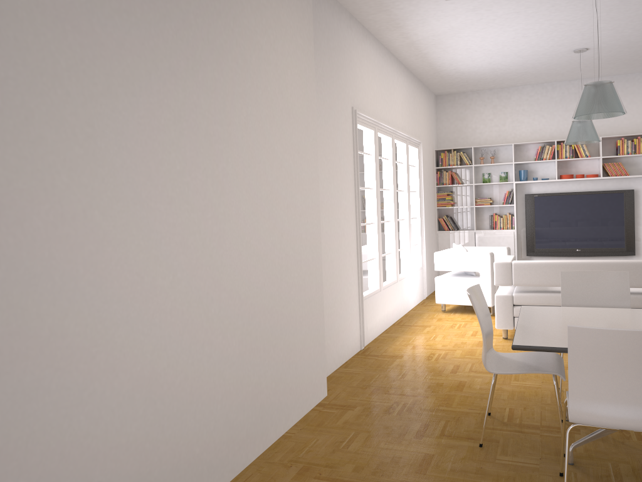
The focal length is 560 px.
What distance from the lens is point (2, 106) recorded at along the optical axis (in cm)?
183

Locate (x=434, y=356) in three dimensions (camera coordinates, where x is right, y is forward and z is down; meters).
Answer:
(1.11, 5.45, 1.25)

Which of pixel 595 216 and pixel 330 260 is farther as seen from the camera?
pixel 595 216

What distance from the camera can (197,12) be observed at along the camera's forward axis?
2.88 meters

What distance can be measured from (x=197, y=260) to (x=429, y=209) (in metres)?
7.02

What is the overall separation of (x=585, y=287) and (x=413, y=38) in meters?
3.79

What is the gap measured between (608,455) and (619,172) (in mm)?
6867

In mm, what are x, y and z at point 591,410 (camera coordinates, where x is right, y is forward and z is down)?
(1216, 2499, 812)

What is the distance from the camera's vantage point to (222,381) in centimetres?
303

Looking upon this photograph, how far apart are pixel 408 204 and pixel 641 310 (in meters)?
4.46

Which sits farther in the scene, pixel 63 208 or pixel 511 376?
pixel 511 376

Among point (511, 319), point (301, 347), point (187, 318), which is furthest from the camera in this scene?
point (511, 319)

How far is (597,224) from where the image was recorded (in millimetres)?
9196

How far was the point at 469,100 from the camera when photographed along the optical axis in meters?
10.0

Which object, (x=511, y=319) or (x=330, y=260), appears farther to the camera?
(x=511, y=319)

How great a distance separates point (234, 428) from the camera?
3.12m

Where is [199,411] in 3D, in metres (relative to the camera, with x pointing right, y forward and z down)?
(-0.62, 2.81, 0.92)

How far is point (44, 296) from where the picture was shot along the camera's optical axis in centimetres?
196

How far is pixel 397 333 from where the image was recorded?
21.4ft

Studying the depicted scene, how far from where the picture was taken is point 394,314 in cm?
710

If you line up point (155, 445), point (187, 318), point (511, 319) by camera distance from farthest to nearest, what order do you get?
1. point (511, 319)
2. point (187, 318)
3. point (155, 445)

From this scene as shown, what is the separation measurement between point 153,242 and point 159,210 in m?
0.15

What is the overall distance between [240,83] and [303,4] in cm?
126
